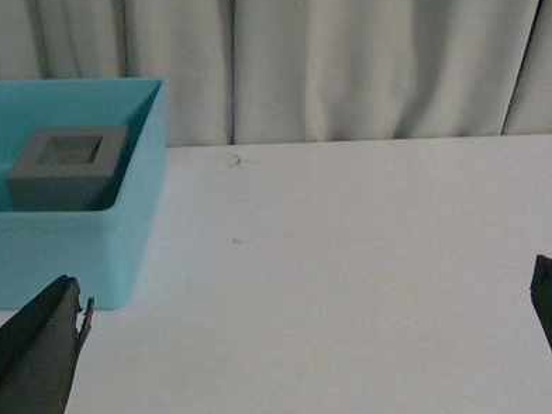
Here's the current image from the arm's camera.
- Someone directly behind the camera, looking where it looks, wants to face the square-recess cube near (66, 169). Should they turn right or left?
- Left.
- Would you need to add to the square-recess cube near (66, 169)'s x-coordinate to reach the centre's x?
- Yes.
